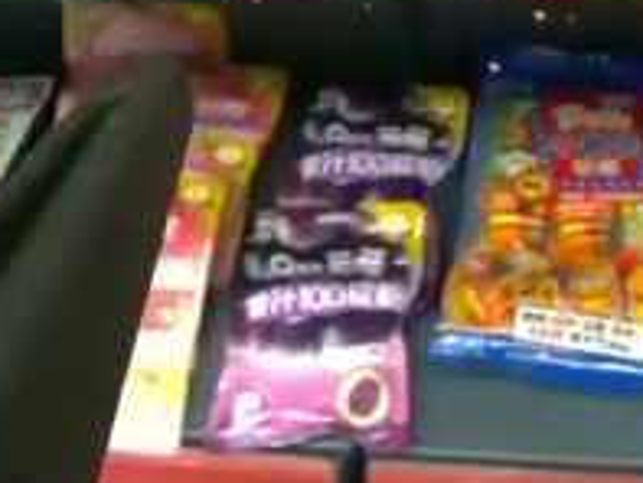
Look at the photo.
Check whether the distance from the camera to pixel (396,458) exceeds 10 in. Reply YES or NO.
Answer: YES
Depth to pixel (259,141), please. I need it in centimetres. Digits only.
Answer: 69.9
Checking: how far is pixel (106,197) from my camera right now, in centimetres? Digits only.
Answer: 11.0
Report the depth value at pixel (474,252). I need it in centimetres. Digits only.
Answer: 61.2
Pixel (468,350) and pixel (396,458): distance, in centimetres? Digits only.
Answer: 6.7
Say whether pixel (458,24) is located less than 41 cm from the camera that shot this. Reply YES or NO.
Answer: NO
